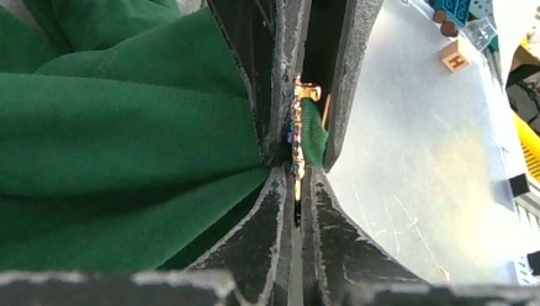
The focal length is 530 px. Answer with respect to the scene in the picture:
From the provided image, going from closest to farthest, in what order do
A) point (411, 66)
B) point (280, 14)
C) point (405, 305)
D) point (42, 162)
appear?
point (405, 305)
point (280, 14)
point (42, 162)
point (411, 66)

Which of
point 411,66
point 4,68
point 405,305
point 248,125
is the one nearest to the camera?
point 405,305

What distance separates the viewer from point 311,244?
0.093m

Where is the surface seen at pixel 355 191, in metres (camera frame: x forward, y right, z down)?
(0.477, 0.077, 0.034)

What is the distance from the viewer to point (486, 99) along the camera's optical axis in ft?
2.639

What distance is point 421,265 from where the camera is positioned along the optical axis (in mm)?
498

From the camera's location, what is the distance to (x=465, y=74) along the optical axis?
78.7 cm

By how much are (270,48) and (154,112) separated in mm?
69

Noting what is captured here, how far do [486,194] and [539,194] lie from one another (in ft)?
0.387

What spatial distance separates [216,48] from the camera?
0.672 ft

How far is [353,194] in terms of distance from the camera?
473mm

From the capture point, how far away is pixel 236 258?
8.7 cm

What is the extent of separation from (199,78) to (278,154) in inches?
2.66

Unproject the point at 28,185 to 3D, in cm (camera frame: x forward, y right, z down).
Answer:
(22.6, -9.8, 1.3)

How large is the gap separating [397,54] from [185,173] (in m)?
0.505

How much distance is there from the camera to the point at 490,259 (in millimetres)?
598

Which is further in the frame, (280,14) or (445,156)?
(445,156)

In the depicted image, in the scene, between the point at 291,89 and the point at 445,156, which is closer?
the point at 291,89

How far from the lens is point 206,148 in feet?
0.656

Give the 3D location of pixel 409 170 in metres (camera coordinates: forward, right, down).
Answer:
(0.557, 0.148, 0.018)

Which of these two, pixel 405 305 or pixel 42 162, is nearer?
pixel 405 305

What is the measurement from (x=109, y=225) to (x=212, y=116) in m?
0.072

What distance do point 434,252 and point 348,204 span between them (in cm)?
12.5
